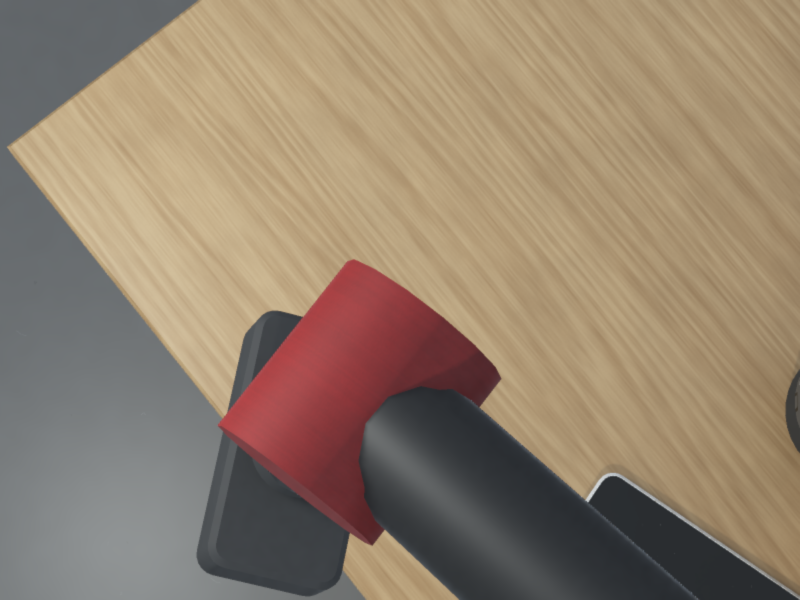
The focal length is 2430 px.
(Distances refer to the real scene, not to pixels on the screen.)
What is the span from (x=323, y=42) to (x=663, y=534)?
38.3cm

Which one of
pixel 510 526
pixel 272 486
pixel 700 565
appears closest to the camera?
pixel 510 526

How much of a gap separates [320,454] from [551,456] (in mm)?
637

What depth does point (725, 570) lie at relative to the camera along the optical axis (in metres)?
1.500

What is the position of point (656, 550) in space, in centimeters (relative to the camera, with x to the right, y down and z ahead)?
(15.9, 15.5, 150.2)

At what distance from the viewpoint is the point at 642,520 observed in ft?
4.940

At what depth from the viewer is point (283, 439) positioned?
2.951ft

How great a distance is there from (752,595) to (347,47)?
433 millimetres

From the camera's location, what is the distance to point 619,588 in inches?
33.17

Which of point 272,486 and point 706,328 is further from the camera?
point 706,328

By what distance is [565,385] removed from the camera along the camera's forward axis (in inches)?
60.21

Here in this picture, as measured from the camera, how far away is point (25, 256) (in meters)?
2.192

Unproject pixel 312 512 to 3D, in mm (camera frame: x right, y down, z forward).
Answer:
(-38, 91, 1043)

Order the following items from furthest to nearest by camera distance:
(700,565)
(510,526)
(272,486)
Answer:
(700,565), (272,486), (510,526)

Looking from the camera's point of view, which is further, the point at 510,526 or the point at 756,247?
the point at 756,247

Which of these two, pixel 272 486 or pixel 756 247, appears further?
pixel 756 247

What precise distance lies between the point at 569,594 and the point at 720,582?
67.2cm

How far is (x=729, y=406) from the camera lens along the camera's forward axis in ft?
5.008

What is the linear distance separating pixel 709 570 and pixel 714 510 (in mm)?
39

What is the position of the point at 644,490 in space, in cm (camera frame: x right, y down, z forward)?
(15.3, 11.9, 151.7)

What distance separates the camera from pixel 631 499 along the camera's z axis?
150.8 cm

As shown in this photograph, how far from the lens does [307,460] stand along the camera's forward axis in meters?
0.897

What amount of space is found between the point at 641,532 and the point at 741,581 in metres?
0.068
